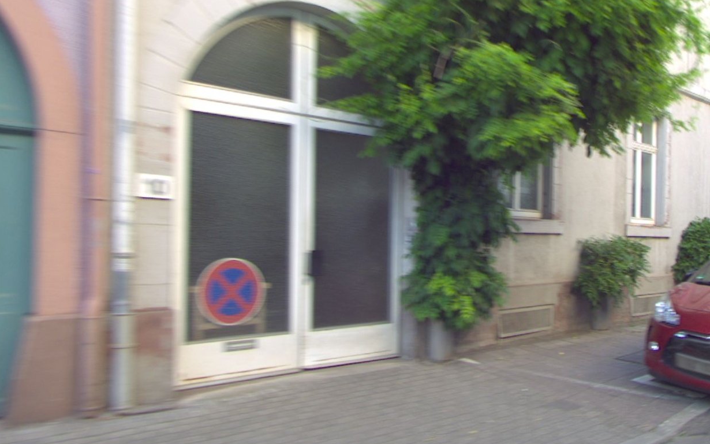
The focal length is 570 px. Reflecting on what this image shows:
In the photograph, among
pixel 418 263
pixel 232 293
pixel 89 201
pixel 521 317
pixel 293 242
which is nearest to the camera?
pixel 89 201

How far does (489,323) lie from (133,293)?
13.4ft

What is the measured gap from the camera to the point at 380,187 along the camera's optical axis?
700cm

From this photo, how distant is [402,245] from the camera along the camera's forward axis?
6.53 meters

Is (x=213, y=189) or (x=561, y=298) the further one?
(x=213, y=189)

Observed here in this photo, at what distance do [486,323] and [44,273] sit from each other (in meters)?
4.63

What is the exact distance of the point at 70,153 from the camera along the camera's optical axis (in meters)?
4.53

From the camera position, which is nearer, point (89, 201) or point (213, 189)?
point (89, 201)

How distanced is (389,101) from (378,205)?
1842 mm

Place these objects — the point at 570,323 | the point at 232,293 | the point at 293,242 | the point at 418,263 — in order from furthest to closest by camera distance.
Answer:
1. the point at 570,323
2. the point at 418,263
3. the point at 293,242
4. the point at 232,293

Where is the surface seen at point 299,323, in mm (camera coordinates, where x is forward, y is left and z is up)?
(5820, 540, -971)

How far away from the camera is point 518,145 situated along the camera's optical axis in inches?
183

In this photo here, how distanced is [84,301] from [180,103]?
1.79 meters

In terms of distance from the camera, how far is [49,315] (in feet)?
14.5

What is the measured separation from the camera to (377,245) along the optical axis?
22.6 feet

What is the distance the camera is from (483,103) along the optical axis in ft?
16.0

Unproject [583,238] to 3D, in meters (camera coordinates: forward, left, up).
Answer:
(8.02, -3.33, -0.24)

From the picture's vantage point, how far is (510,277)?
23.5ft

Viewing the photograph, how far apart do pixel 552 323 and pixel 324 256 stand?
362 cm

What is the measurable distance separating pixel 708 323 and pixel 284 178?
4.09 metres

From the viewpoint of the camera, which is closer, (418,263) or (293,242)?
(293,242)

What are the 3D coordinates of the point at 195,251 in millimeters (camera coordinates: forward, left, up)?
(5261, 1387, -254)

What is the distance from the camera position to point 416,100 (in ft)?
16.3
